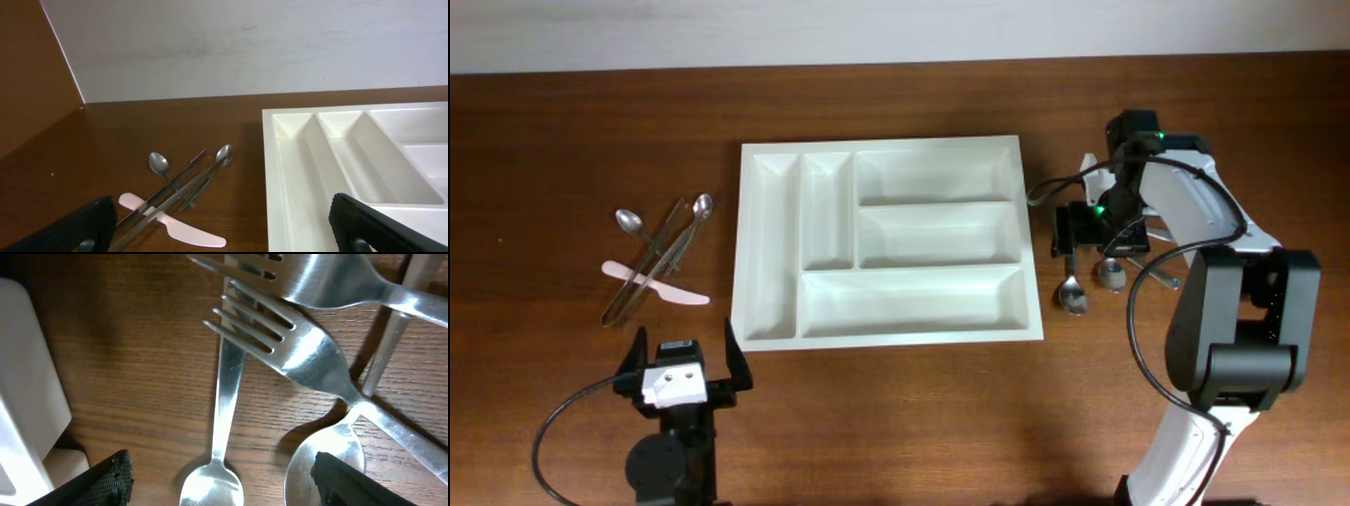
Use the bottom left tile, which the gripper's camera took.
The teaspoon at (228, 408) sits 33 millimetres from the gripper's fingertips.
